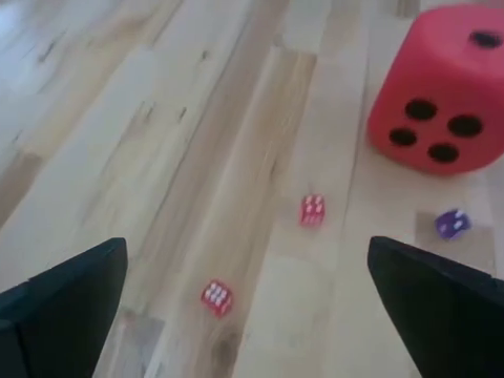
How far does the TCP still need to travel forward to reach the level of the tiny translucent red die at [215, 297]?
a: 6.0 cm
b: 2.9 cm
c: 12.5 cm
a
How far does the TCP still need to travel forward to reach the level of the violet-blue die at [454, 224]?
a: 2.0 cm
b: 9.3 cm
c: 3.3 cm
d: 5.6 cm
b
The tiny translucent red die at [215, 297] sits on which side of the fingers, left or right?
a: right
b: left
b
